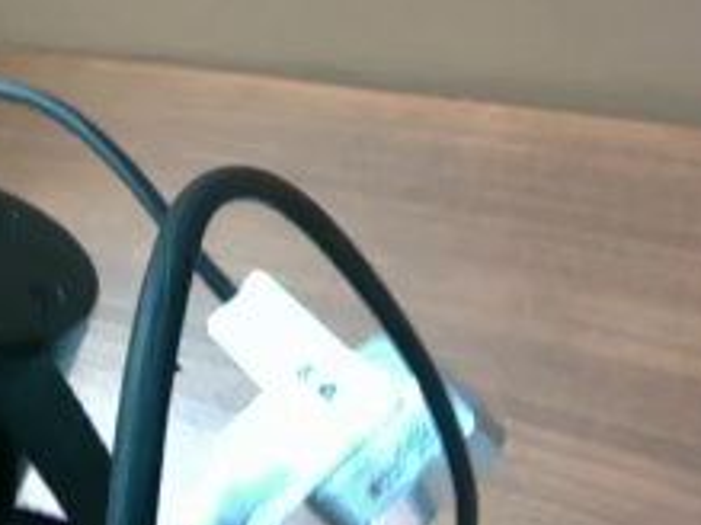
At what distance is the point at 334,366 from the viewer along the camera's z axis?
0.240 metres

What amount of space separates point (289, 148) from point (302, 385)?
0.553m

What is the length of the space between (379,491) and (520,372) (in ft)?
1.315

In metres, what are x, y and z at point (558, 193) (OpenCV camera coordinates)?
(0.126, -0.044, 0.697)

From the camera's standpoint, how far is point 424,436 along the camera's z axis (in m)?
0.238

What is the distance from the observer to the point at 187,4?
814 mm

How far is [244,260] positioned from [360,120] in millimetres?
144

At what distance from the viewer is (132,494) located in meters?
0.094

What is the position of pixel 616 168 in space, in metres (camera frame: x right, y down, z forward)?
(0.160, -0.060, 0.699)

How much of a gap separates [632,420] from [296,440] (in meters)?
0.398

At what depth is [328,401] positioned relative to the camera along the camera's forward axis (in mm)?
235

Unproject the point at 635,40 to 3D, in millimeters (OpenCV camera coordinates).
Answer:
(169, -138, 683)

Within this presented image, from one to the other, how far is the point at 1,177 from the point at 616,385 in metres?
0.506

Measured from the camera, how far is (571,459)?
1.925 feet

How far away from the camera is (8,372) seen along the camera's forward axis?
0.179 meters

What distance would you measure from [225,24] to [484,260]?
293 millimetres

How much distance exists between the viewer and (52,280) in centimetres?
19.3

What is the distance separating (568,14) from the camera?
684mm
